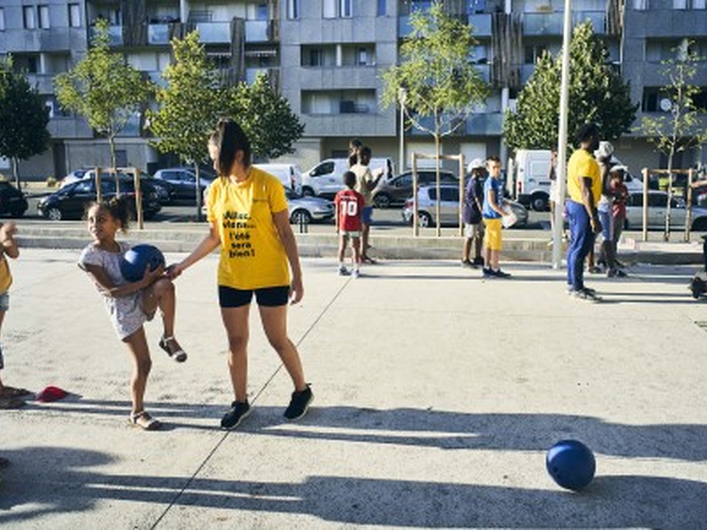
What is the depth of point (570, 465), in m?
3.176
